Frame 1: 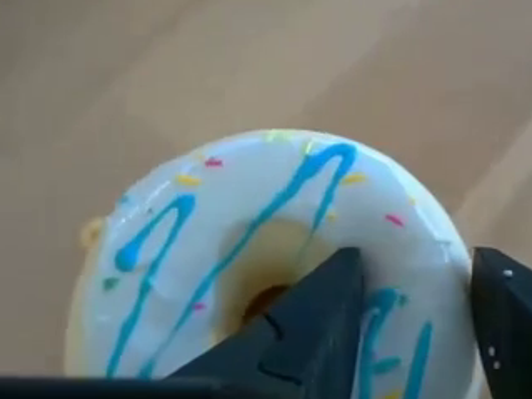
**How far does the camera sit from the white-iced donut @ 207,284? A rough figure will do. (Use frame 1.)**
Roughly 10 cm from the viewpoint.

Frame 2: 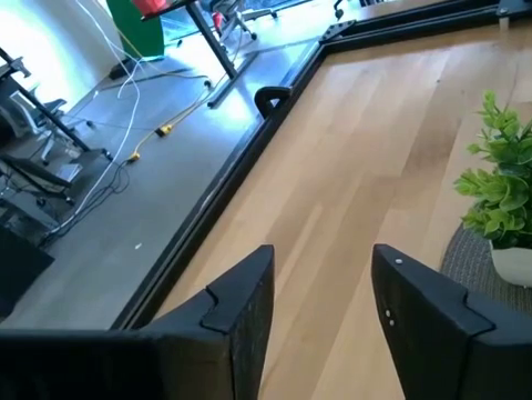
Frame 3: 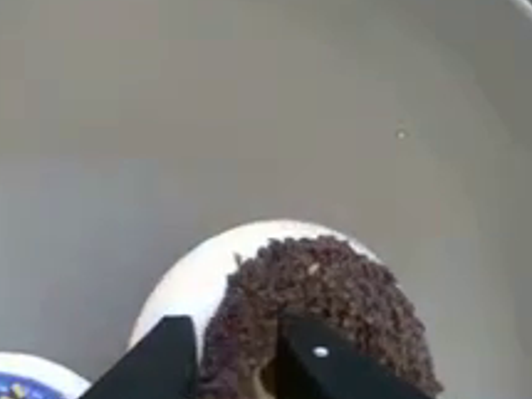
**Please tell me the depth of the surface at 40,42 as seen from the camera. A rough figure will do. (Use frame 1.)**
The surface at 40,42 sits about 16 cm away.

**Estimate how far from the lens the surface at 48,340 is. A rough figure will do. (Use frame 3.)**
Roughly 13 cm from the viewpoint.

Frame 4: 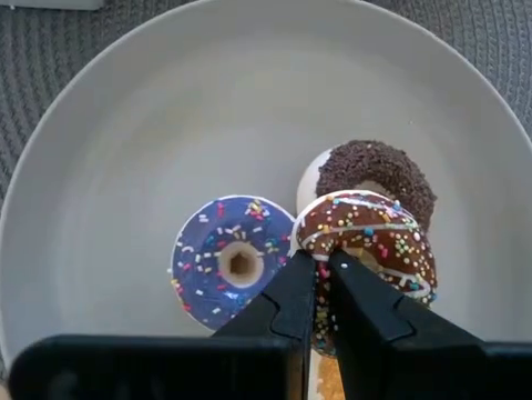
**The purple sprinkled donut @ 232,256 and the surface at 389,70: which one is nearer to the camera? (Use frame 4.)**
The purple sprinkled donut @ 232,256.

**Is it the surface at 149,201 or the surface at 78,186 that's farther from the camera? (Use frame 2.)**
The surface at 78,186, I'd say.

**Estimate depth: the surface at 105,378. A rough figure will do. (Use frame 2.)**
Close to 4 cm.

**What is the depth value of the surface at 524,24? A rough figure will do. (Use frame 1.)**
I'd say 14 cm.

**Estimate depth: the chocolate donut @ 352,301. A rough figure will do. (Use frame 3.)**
Its depth is about 12 cm.

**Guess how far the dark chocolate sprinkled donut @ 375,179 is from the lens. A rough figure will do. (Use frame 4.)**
I'd estimate 12 cm.

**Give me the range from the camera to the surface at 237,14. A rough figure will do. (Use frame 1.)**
The depth is 15 cm.

